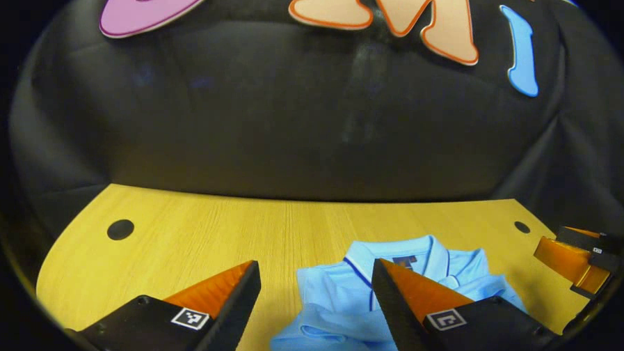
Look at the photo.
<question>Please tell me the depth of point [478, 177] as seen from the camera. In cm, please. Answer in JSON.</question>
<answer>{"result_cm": 40.3}</answer>
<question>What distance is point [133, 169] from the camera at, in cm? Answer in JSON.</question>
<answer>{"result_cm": 30.5}</answer>
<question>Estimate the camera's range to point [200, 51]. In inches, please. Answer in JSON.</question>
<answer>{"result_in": 8.6}</answer>
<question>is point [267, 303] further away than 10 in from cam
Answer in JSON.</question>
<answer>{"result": false}</answer>
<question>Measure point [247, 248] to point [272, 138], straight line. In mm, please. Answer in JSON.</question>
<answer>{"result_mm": 175}</answer>
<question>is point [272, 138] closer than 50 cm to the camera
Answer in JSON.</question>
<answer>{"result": true}</answer>
